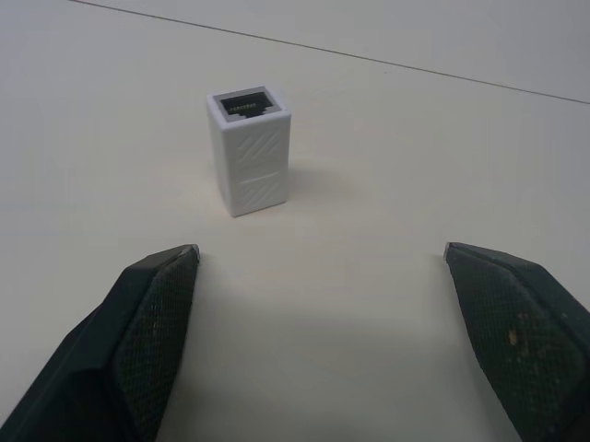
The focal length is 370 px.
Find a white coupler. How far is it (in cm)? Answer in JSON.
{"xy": [248, 151], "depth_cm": 9.8}
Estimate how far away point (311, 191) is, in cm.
12.2
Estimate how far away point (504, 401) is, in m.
0.07
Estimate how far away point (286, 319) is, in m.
0.09
